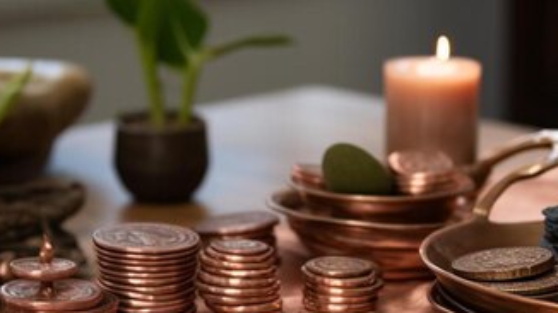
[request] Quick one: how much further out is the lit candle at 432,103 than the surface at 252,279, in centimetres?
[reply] approx. 20.1 cm
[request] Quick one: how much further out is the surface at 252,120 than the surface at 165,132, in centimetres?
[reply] approx. 23.3 cm
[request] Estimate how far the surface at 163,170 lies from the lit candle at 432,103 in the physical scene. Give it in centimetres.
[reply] approx. 12.3 cm
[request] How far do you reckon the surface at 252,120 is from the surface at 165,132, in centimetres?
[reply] approx. 23.5 cm
